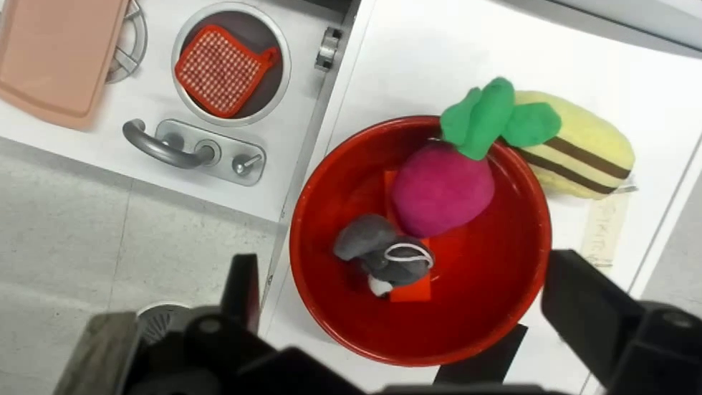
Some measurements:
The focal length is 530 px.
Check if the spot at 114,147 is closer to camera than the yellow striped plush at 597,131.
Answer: no
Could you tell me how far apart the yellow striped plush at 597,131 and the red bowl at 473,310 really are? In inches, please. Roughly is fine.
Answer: Estimated: 5 in.
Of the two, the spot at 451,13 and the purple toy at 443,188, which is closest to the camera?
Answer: The purple toy at 443,188 is the nearer one.
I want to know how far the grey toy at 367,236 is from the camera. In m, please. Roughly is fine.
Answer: The grey toy at 367,236 sits about 0.34 m away.
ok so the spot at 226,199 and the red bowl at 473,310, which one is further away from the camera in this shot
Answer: The spot at 226,199 is further.
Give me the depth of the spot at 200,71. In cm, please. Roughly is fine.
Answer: I'd estimate 74 cm.
